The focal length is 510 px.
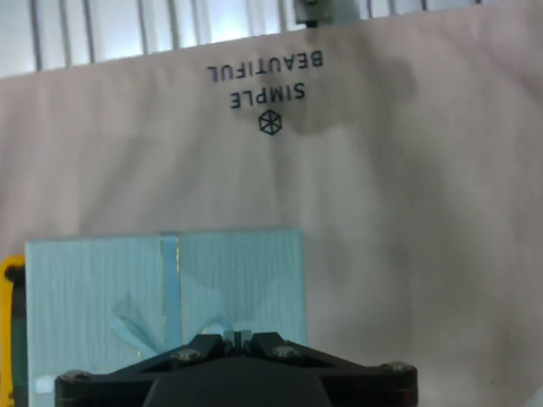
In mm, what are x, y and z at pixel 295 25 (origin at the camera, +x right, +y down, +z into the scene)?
(18, -130, 373)

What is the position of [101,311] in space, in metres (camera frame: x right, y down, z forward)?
(-0.089, 0.057, 0.266)

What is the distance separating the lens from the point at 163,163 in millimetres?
365

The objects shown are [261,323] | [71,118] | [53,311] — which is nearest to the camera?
[53,311]

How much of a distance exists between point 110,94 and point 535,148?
30.6 centimetres

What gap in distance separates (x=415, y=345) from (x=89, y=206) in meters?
0.252

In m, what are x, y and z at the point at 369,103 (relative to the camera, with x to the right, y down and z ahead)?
(0.070, -0.072, 0.371)

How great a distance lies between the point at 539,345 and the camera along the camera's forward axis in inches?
14.59

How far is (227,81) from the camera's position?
1.207 ft

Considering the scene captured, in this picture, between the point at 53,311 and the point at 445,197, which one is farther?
the point at 445,197

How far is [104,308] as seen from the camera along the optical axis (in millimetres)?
266

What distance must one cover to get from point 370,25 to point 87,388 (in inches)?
13.05

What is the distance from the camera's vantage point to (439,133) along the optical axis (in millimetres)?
372

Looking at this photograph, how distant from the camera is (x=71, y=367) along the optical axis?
0.855 feet

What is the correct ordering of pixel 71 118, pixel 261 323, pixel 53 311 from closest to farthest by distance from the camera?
1. pixel 53 311
2. pixel 261 323
3. pixel 71 118

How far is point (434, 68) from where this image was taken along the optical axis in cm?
37.3

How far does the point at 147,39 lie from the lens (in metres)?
0.370

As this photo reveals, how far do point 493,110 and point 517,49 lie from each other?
4.7cm

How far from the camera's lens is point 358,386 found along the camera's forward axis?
0.116m

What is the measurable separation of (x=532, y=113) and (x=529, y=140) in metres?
0.019

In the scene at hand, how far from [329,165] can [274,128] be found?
0.048 m

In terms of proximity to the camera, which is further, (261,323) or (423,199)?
(423,199)

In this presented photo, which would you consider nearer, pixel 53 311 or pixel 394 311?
pixel 53 311
